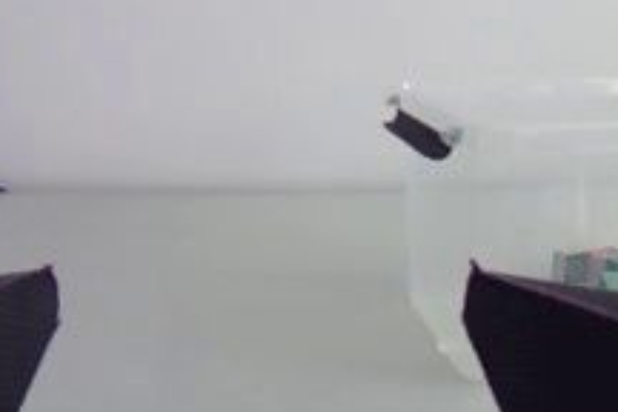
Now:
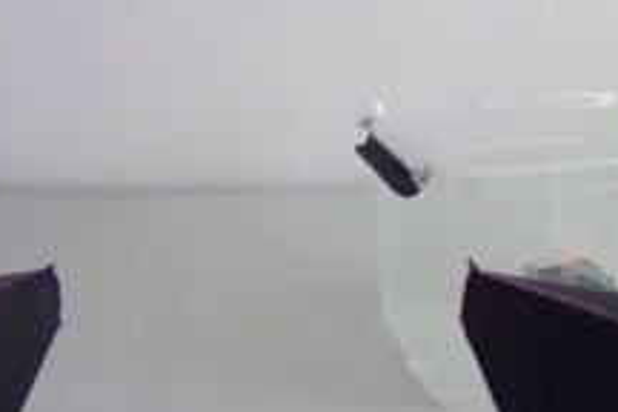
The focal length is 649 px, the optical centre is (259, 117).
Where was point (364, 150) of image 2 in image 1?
[393, 125]
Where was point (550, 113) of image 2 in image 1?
[574, 97]
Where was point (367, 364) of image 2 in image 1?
[394, 346]
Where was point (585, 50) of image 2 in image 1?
[606, 49]
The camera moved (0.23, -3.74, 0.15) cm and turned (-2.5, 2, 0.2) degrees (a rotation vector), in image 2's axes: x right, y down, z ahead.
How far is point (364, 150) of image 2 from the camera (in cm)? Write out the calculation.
Same point in image 1: (393, 125)
Lens distortion: small
Without the rotation = (393, 125) rotated by (2.5, -2, -0.2) degrees = (370, 96)
Disparity in y = 96 - 150 = -54 px
Pixels from centre = 96 - 117 = -21 px
Depth = (focal length × move down - pixels from centre × move ahead) / disparity = (649 × (-3.74) - (-21) × 0.15) / (-54) = (-2427.26 - (-3.15)) / (-54) = -2424.11 / (-54) = 44.9 cm
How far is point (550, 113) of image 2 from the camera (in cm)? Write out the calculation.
Same point in image 1: (574, 97)
Lens distortion: too large to triangulate
Estimated depth ≈ 52.7 cm
